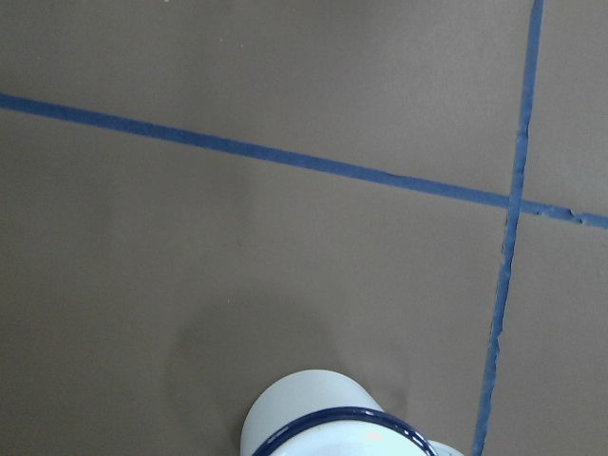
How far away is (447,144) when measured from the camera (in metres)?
0.332

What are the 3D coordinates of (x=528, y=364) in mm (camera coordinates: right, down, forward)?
(170, 102, 334)

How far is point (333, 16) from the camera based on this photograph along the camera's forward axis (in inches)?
12.83

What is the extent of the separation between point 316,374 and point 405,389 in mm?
69

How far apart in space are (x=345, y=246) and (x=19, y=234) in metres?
0.220

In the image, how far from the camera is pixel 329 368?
31.3 centimetres

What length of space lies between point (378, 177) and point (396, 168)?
1.5 centimetres

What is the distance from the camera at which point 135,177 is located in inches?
11.88

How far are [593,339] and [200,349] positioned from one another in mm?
298

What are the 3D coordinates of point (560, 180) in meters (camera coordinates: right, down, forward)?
(0.200, -0.039, 0.343)

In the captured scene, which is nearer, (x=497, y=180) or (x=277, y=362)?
(x=277, y=362)

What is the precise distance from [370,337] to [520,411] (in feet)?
0.427

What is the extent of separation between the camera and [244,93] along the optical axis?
31.4 centimetres

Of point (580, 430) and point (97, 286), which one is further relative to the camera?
point (580, 430)

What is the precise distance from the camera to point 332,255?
0.317 m

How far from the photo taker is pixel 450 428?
32.3cm

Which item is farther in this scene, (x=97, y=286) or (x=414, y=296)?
(x=414, y=296)

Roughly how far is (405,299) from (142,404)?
0.196 meters

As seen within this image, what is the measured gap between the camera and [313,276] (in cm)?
31.4

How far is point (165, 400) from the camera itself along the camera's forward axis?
29.8cm

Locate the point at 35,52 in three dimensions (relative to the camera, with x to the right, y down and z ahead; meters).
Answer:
(-0.182, -0.120, 0.298)
